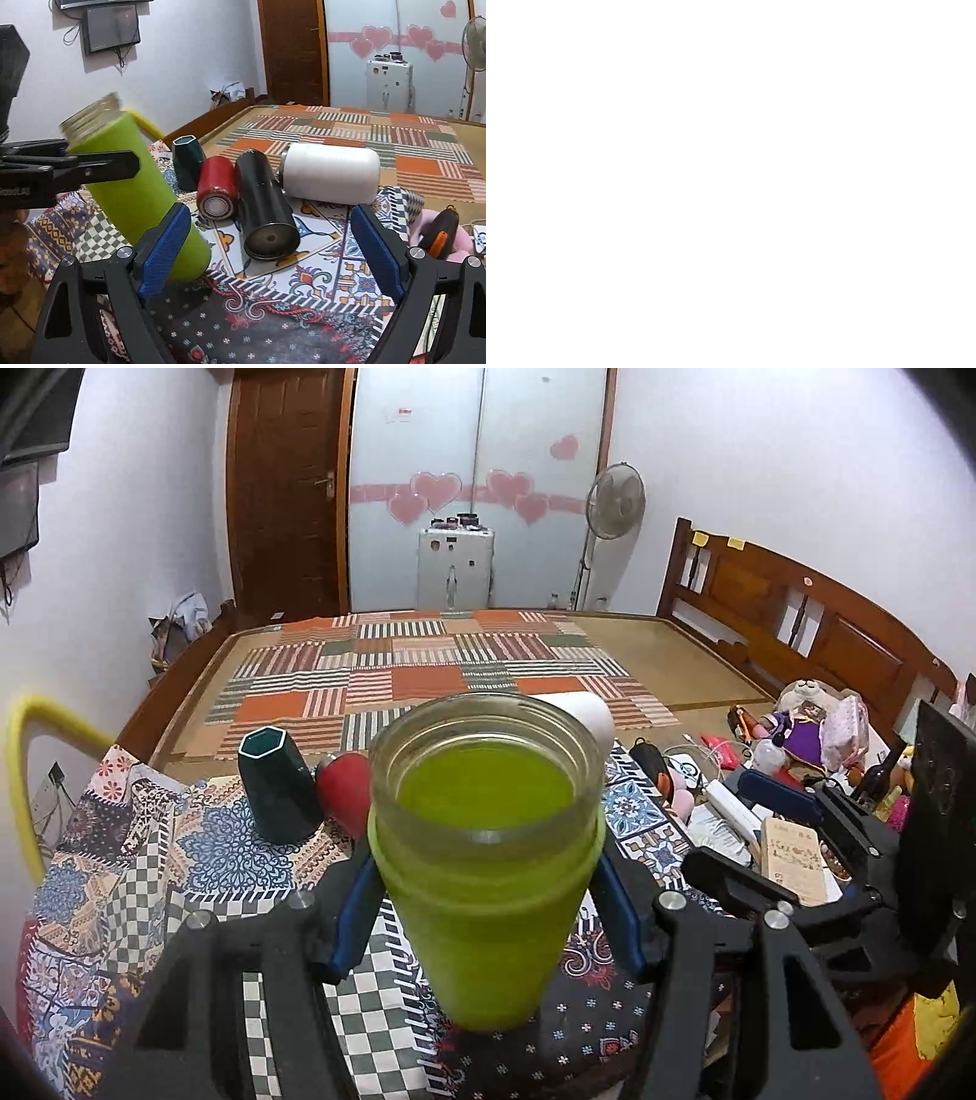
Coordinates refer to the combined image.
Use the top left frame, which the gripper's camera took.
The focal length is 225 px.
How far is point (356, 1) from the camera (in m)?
1.60
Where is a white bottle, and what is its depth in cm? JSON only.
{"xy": [330, 172], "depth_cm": 28.4}
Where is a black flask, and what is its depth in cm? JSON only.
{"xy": [265, 209], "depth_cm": 23.7}
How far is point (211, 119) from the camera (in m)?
1.18
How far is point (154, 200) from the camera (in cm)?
14.7
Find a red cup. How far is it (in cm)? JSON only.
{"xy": [218, 187], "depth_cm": 29.7}
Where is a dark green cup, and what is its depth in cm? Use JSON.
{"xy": [187, 161], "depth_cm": 38.2}
